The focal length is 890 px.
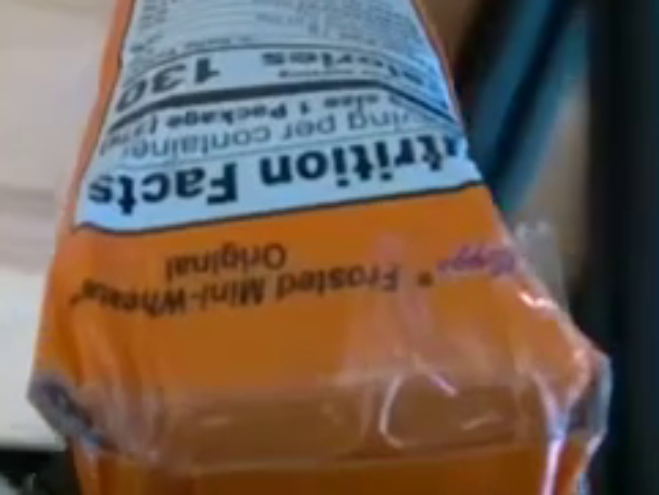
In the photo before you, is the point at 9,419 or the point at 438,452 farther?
the point at 9,419

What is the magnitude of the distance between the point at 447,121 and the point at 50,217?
16.8cm

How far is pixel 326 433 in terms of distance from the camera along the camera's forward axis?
0.055 m

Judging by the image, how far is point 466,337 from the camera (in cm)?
5.8

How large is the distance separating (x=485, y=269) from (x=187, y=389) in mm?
22

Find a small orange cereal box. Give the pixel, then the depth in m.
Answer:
[299,266], 0.061 m

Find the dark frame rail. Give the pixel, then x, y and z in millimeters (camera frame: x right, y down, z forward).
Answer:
(654, 184), at (48, -9, 143)

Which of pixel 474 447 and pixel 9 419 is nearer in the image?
pixel 474 447

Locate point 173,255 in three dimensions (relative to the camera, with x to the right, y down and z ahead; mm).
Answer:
(-11, 1, 62)

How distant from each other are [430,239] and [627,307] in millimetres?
88

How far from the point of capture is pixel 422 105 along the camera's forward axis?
7.7cm

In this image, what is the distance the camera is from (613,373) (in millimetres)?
142

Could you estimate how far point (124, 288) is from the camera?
0.196ft

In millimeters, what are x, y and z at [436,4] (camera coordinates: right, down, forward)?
(23, -56, 211)

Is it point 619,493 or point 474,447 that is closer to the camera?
point 474,447

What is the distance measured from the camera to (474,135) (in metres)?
0.213

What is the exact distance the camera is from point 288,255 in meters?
0.062

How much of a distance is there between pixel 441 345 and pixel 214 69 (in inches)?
1.38

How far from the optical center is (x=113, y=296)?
59 millimetres
